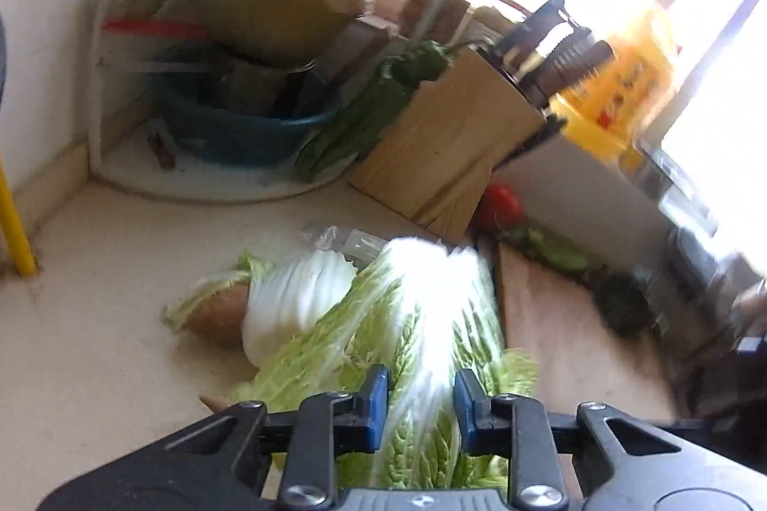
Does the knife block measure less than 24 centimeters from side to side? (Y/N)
Y
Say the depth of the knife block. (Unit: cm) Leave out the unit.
43.4
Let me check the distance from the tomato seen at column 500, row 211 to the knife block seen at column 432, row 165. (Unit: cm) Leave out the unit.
11.9
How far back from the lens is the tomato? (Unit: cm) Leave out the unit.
50.3
